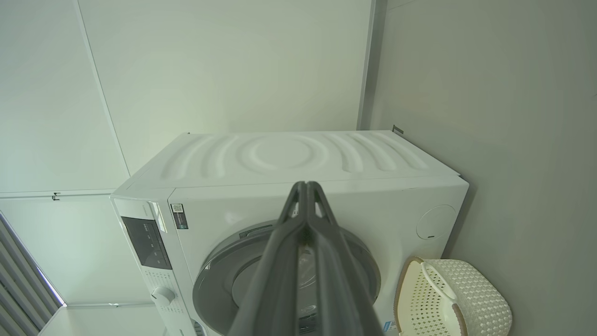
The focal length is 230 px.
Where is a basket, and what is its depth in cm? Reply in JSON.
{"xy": [461, 300], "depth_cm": 46.2}
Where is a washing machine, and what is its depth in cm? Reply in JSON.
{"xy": [199, 202], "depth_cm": 47.0}
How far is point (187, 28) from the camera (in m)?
0.85
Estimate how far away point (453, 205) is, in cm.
55.7
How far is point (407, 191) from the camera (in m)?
0.52
